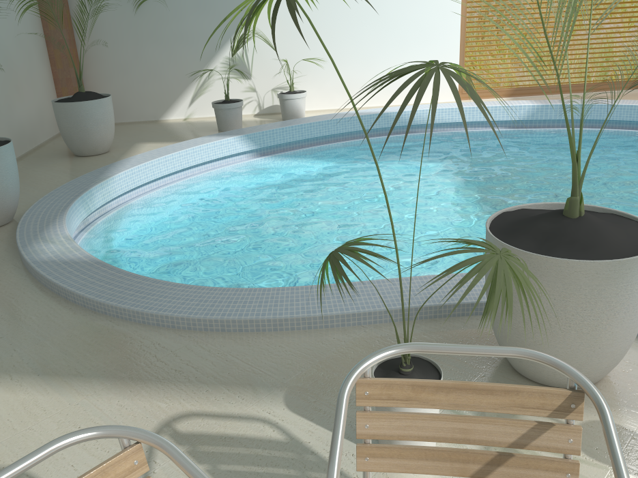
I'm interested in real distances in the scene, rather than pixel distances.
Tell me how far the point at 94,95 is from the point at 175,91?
6.36ft

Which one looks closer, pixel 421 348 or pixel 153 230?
pixel 421 348

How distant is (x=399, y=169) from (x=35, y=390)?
4.80 meters

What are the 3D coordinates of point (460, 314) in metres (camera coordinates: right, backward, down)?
(0.73, -3.14, 0.39)

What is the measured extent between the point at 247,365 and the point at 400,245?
2193 mm

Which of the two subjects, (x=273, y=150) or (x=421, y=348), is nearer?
(x=421, y=348)

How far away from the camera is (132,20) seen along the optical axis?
8315mm

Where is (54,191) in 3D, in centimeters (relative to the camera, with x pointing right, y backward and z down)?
(-238, -539, -42)

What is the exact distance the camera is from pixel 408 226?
5.10 metres

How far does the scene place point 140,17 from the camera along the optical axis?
327 inches

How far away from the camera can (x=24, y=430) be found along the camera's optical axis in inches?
96.5

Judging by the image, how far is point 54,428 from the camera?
2.45 meters

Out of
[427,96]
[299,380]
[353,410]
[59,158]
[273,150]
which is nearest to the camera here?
[353,410]

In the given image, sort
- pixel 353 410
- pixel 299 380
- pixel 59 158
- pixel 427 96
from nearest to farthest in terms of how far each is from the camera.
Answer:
pixel 353 410 → pixel 299 380 → pixel 59 158 → pixel 427 96

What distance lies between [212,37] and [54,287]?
5770mm

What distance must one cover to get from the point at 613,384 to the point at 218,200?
4.23 meters

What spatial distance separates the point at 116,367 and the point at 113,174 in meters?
3.39

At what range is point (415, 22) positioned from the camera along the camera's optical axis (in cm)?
853

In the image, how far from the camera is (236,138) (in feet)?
23.7

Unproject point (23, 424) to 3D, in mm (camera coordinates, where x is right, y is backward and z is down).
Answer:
(-1224, -2488, 769)

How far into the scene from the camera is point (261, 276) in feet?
14.2

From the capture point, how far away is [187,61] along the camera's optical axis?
8.56m

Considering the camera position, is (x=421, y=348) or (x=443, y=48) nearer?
(x=421, y=348)
